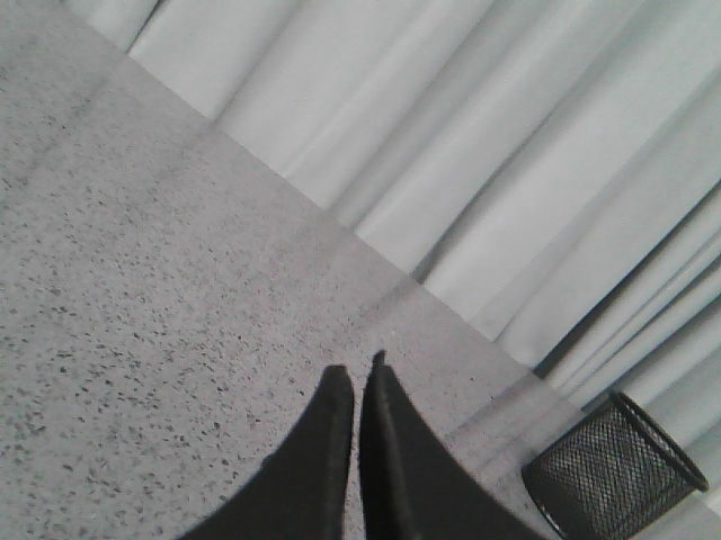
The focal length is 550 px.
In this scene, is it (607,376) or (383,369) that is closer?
(383,369)

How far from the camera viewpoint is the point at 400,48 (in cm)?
56.0

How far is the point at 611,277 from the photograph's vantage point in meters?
0.74

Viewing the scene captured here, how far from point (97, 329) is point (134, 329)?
0.061ft

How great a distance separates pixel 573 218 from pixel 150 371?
0.55 metres

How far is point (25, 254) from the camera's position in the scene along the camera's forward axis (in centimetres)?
24.0

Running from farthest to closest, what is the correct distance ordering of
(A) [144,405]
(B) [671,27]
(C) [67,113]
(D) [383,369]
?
(B) [671,27] → (C) [67,113] → (A) [144,405] → (D) [383,369]

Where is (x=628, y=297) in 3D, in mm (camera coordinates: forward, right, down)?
(738, 352, 66)

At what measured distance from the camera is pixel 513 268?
26.87 inches

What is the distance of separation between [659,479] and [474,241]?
350mm

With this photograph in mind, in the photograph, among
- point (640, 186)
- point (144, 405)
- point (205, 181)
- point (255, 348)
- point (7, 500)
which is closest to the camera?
point (7, 500)

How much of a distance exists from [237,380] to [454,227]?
1.542 feet

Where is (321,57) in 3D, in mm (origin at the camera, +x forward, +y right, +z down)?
(595, -42, -203)

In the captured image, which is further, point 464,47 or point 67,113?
point 464,47

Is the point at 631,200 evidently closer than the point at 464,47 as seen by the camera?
No

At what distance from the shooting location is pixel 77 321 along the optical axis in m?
0.23

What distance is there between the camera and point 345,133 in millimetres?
598

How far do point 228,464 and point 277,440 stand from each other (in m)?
0.04

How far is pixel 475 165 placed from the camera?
2.098ft

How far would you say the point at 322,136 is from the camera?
1.965 ft

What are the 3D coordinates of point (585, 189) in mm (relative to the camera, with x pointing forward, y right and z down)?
(641, 257, -67)

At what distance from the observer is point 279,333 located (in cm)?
34.0

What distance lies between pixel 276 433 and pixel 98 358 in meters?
0.09
